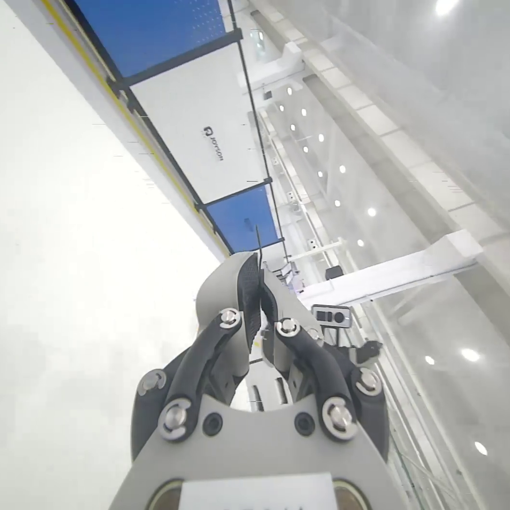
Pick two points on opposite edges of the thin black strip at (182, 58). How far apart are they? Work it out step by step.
True span ≈ 95.7 cm
Edges: (124, 85), (241, 32)
Span in pixels = √((241 − 124)² + (85 − 32)²) = 128 px
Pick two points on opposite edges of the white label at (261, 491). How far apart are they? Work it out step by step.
True span ≈ 3.5 cm
Edges: (181, 491), (333, 491)
Span in pixels = 333 − 181 = 152 px
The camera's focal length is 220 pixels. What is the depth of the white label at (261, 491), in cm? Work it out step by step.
Depth = focal length × true span / span in pixels = 220 × 3.5 / 152 = 5.1 cm
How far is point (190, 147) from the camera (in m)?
2.183
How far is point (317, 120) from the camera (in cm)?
539.8
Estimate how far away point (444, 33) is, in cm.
251.9
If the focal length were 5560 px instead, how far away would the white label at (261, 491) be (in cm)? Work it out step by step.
Depth = focal length × true span / span in pixels = 5560 × 3.5 / 152 = 128.0 cm
